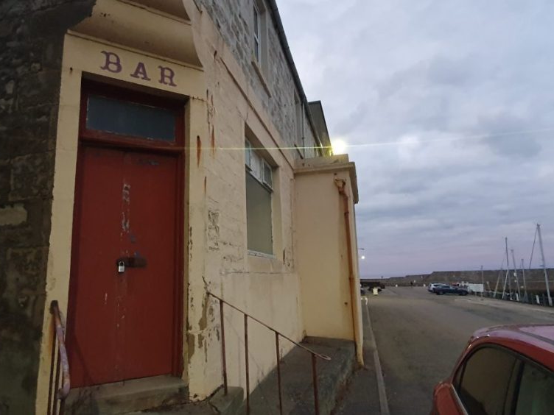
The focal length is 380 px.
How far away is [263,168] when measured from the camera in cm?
715

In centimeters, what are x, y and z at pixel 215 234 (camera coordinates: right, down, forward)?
(-68, 30, 425)

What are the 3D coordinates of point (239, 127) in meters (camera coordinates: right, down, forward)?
(-0.54, -1.14, 5.43)

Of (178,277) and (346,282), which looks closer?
(178,277)

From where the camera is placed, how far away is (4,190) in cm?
359

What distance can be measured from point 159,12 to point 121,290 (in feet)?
9.35

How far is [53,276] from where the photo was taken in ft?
10.6

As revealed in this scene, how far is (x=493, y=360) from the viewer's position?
7.51ft

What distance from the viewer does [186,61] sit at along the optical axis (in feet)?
13.6

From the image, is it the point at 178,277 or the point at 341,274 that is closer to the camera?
the point at 178,277

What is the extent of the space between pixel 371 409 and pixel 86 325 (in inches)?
170

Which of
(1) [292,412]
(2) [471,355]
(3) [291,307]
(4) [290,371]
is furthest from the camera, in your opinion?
(3) [291,307]

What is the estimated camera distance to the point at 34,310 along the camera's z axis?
3.21m

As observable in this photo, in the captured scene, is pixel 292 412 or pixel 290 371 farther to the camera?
pixel 290 371

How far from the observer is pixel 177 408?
10.9 ft

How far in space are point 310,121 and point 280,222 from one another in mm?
7575

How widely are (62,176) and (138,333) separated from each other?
1.59 metres

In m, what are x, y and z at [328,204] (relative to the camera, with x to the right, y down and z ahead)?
(1.21, -0.06, 8.92)

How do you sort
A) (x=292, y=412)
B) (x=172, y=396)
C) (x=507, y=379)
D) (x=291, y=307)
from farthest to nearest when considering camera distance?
(x=291, y=307)
(x=292, y=412)
(x=172, y=396)
(x=507, y=379)

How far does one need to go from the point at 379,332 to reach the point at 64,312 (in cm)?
1261

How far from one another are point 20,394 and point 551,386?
12.0 feet

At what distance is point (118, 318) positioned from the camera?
3.57 metres

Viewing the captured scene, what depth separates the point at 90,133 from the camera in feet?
12.2
